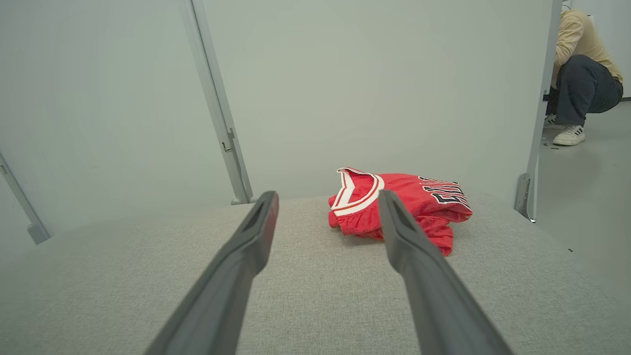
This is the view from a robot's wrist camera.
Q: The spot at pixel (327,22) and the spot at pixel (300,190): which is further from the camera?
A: The spot at pixel (300,190) sits farther back.
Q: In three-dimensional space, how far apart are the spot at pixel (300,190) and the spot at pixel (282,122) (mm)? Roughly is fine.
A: I get 237 mm.
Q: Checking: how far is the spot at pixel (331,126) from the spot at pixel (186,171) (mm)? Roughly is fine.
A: Close to 526 mm.
